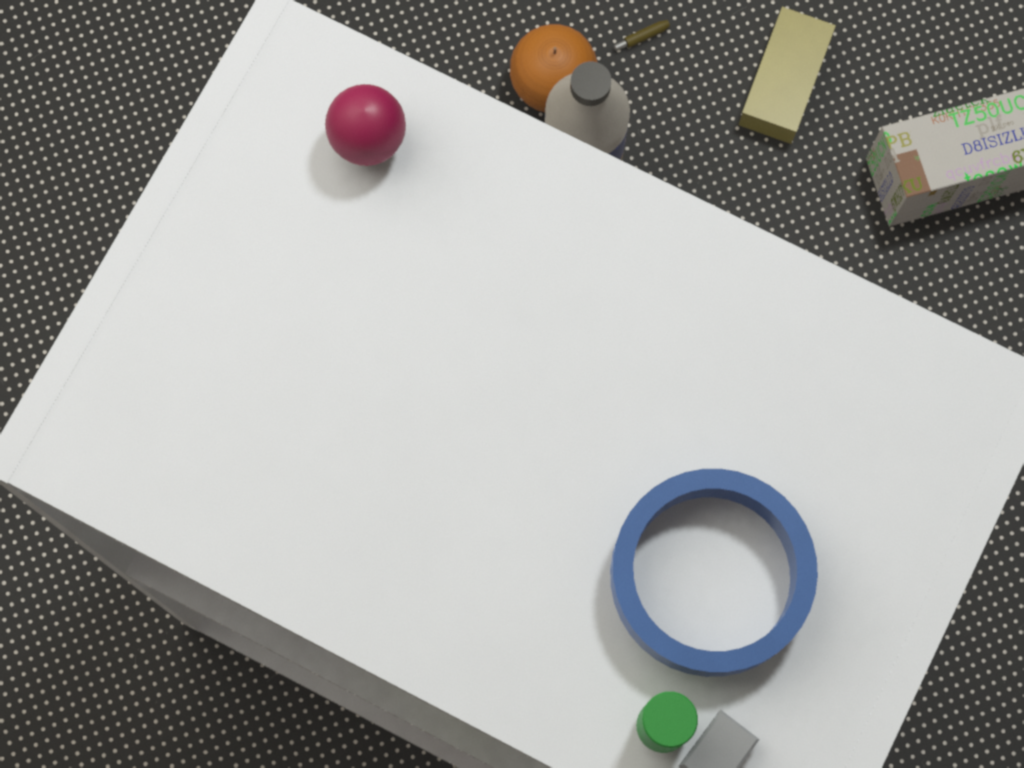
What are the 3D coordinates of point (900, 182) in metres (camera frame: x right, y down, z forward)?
(0.307, -0.159, 1.604)

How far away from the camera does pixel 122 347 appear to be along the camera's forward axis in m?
0.989

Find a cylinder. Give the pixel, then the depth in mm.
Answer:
(667, 722), 906 mm

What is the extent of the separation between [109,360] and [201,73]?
2.484 feet

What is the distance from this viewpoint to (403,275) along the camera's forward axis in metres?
0.998

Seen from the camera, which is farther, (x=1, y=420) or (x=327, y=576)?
(x=1, y=420)

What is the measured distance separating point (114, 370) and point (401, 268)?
0.486 feet

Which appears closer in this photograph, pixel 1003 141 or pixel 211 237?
pixel 211 237

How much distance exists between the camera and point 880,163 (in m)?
1.646

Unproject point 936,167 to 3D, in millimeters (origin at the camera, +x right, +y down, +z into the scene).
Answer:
(336, -171, 1604)

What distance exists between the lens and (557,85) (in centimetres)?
154.5

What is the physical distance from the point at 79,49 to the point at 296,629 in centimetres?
88.5

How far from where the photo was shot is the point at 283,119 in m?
1.017

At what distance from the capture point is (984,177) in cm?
160.6

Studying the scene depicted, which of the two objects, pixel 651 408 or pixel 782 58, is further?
pixel 782 58

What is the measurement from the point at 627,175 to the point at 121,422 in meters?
0.277

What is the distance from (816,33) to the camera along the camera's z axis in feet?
5.510

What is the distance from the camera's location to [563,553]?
96.7 centimetres
